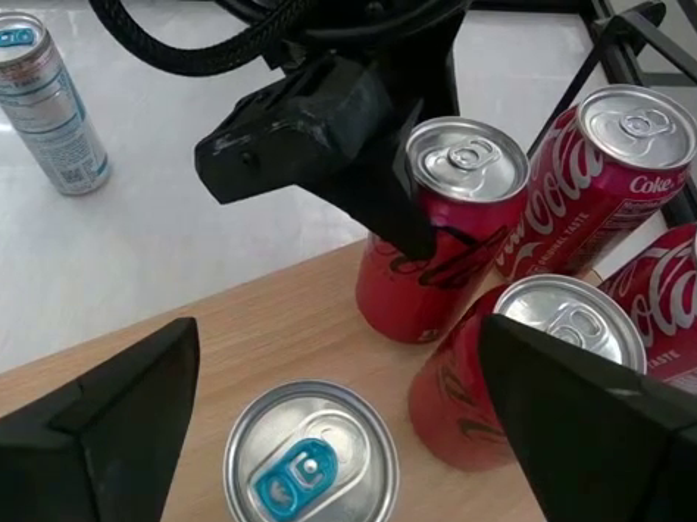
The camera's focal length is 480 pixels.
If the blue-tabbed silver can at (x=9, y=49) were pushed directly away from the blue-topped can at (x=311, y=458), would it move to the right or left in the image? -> left
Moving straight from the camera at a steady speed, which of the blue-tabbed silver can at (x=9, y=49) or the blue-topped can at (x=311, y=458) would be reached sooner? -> the blue-topped can
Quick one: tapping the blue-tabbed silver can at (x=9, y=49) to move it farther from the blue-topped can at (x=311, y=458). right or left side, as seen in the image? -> right
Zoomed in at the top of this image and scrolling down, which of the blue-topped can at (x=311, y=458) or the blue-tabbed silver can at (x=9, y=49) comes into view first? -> the blue-tabbed silver can
